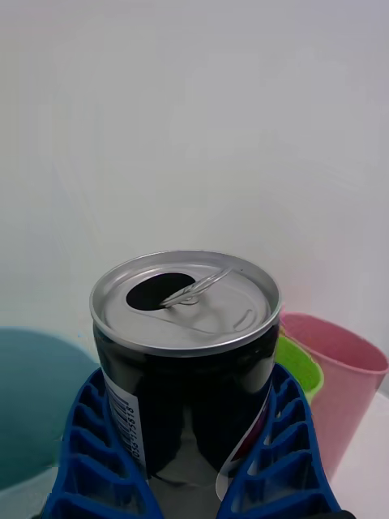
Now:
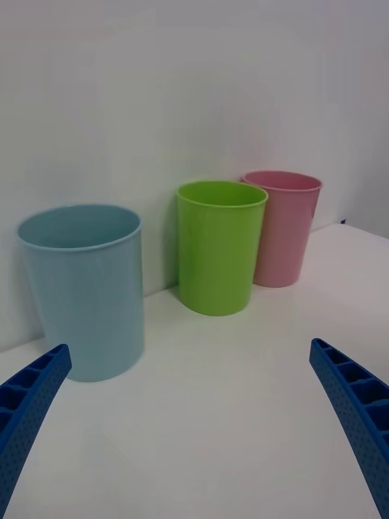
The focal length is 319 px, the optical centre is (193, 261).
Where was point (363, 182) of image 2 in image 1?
out of view
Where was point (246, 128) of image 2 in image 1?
[294, 262]
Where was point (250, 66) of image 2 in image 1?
[317, 191]
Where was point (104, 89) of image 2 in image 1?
[117, 171]
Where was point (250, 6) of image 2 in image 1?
[332, 125]
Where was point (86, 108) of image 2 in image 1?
[80, 190]
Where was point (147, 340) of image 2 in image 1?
out of view
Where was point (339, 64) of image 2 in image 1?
out of view
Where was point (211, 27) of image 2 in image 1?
[284, 133]
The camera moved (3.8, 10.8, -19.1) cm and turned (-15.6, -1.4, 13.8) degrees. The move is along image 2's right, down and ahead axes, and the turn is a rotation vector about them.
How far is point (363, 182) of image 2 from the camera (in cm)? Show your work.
In image 1: out of view, so can't triangulate
Estimated depth: about 104.6 cm
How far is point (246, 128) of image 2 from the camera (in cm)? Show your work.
In image 1: (294, 262)
Lens distortion: small
With the camera's turn undone = (294, 262) rotated by (15.6, 1.4, -13.8) degrees = (294, 146)
Parallax in x = 294 - 246 = 48 px
Pixels from centre = 294 - 193 = 101 px
Depth = (focal length * move right - pixels from centre * move ahead) / parallax = (319 * 3.8 - 101 * (-19.1)) / 48 = (1212.2 - (-1929.1)) / 48 = 3141.3 / 48 = 65.4 cm
